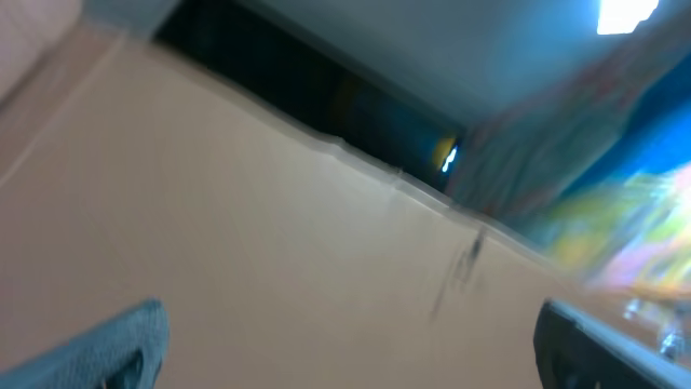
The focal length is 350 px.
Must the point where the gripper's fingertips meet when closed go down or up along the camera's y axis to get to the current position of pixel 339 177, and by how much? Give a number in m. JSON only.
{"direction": "up", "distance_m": 0.072}

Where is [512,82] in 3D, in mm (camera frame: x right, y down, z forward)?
(715, -487, 1512)

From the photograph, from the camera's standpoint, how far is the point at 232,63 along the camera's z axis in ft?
5.550

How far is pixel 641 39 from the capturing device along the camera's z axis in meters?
1.164

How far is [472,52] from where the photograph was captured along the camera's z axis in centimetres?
146.1

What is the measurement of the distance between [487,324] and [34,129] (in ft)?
3.269

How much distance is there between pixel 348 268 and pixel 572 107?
126.4cm

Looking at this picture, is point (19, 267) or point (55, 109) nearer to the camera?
point (19, 267)

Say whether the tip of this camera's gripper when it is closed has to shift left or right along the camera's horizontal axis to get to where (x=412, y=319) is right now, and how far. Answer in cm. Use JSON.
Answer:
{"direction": "right", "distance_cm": 13.9}

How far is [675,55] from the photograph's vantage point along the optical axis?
1098 mm

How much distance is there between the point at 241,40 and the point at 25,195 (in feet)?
4.389

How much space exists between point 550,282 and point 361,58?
1286 millimetres

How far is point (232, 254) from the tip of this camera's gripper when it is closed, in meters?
0.627

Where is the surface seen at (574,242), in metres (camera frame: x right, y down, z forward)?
(0.888, 0.185, 1.359)

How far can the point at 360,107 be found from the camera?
178.7 cm

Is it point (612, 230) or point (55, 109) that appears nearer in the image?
point (55, 109)

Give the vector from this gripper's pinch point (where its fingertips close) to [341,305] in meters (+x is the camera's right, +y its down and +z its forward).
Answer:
(-0.010, 0.188, 0.612)

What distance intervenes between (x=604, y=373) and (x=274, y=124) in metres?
0.750

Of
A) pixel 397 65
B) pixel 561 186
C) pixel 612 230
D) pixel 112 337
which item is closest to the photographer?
pixel 112 337

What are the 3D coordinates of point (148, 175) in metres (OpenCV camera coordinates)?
(-0.384, -0.038, 0.674)

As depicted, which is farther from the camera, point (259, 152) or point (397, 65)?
point (397, 65)

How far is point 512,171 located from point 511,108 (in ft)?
0.992

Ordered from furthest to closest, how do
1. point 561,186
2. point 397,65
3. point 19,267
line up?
point 397,65
point 561,186
point 19,267

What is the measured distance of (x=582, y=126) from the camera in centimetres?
138.6

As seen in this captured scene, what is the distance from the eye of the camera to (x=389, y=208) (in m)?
0.782

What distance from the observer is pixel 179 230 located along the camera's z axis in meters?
0.664

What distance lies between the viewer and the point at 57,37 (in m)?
0.701
